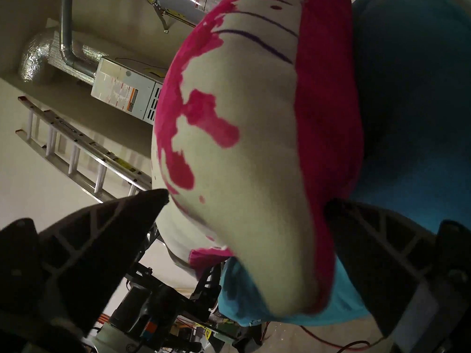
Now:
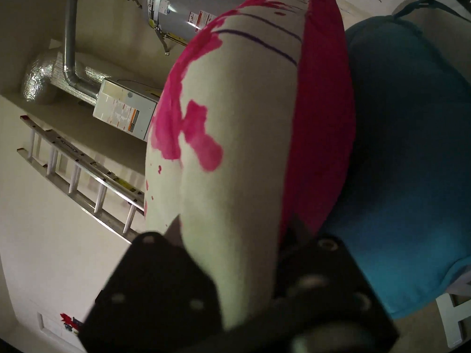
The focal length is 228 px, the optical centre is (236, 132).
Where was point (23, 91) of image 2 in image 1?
[21, 72]
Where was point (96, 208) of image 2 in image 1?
[96, 188]
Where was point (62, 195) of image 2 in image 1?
[62, 176]
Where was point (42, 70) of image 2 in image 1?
[39, 50]
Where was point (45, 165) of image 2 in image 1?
[44, 146]
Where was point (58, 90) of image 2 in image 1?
[55, 70]
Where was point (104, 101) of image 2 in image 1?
[102, 80]
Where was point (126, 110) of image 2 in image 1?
[125, 89]
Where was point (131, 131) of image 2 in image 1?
[129, 111]
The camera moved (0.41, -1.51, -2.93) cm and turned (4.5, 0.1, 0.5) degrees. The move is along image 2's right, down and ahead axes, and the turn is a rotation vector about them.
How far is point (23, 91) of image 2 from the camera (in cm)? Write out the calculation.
In image 1: (21, 72)
Lens distortion: too large to triangulate
Depth by eye ~ 202.7 cm
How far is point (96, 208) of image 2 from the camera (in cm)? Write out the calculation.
In image 1: (96, 188)
Lens distortion: too large to triangulate
Depth by eye ~ 175.9 cm
